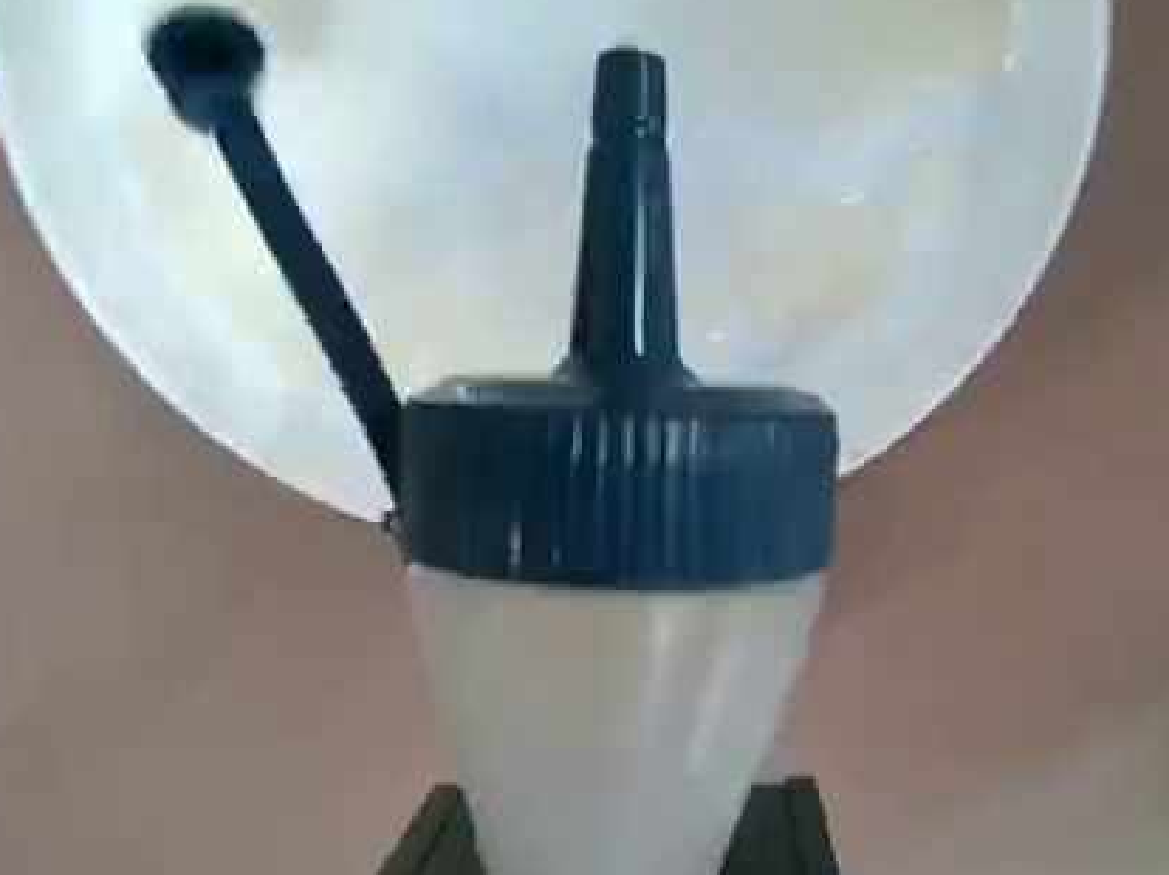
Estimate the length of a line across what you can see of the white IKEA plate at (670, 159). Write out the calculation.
Physical size ≈ 18.2 cm
Edges: (9, 159), (1085, 159)
Size in pixels = 1085 − 9 = 1076 px
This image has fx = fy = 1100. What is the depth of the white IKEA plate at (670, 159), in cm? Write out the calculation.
Depth = focal length × physical size ÷ size in pixels = 1100 × 18.2 ÷ 1076 = 18.6 cm
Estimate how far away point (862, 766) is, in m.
0.36
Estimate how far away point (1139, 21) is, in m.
0.20
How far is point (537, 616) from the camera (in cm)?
10.1
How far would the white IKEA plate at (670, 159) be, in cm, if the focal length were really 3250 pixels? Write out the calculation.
Depth = focal length × physical size ÷ size in pixels = 3250 × 18.2 ÷ 1076 = 55.0 cm
